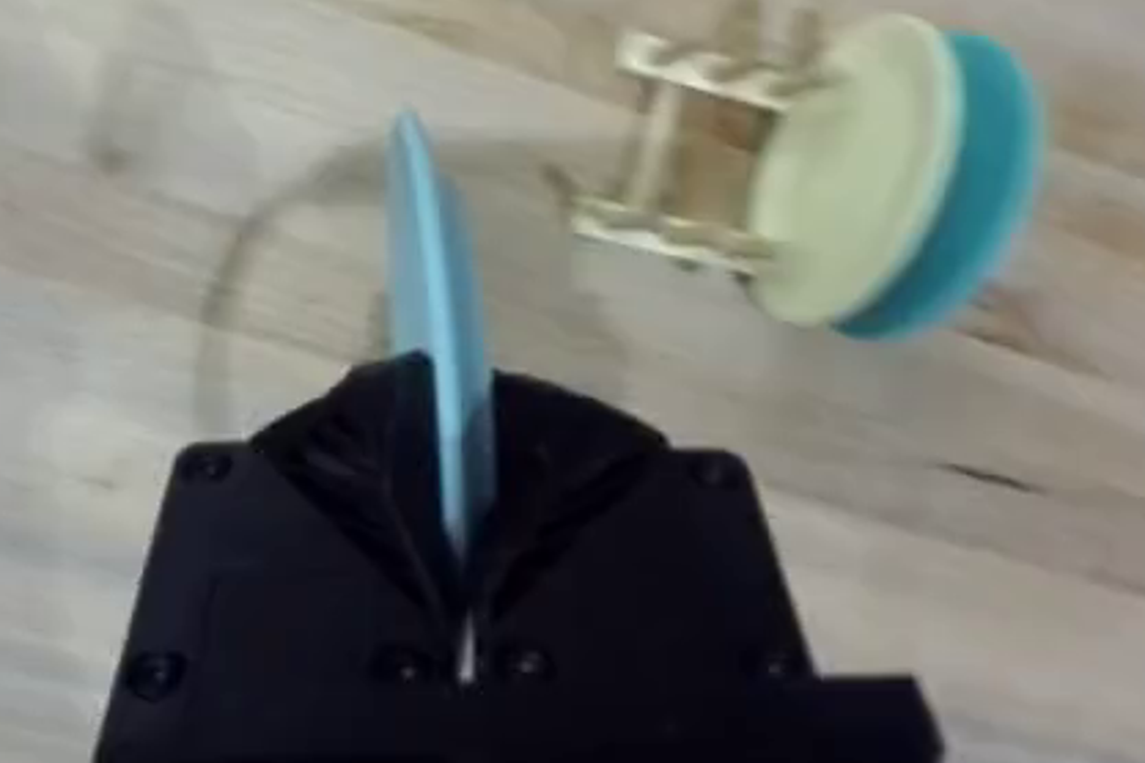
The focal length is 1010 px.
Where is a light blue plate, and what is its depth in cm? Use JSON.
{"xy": [992, 193], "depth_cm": 32.3}
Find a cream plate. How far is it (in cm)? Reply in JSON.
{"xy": [863, 144], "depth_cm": 35.1}
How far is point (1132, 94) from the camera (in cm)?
44.2
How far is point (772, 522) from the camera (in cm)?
44.4
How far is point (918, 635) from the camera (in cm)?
45.8
